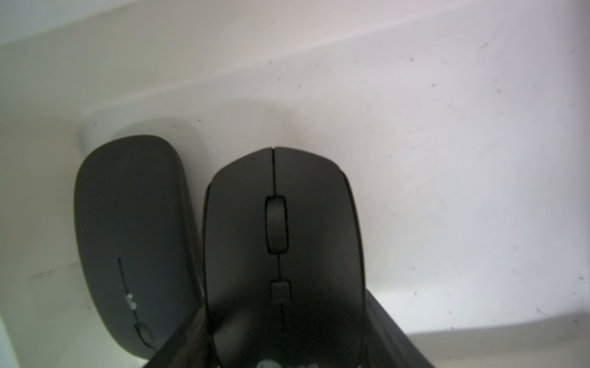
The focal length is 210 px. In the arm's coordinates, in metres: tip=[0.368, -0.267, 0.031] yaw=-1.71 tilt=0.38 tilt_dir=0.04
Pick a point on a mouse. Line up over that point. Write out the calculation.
Mouse: at (283, 247)
Spot straight below the gripper: (292, 298)
Offset right in the picture ~ -0.001 m
Offset up in the picture ~ 0.033 m
Picture right, in the arm's axes = (cos(yaw), sin(yaw)) = (cos(-1.71), sin(-1.71)) = (-0.139, -0.990)
Picture up, in the arm's axes = (-sin(yaw), cos(yaw)) = (0.990, -0.139)
Move = offset right * picture right + offset up * picture up = -0.001 * (-0.139, -0.990) + 0.033 * (0.990, -0.139) = (0.033, -0.004) m
Target = tip + move = (0.368, -0.267) + (0.033, -0.004) = (0.401, -0.271) m
Length of the move = sqrt(0.033**2 + (-0.004)**2) = 0.033 m
Lined up before moving (within 0.02 m)? 0.033 >= 0.02, so no
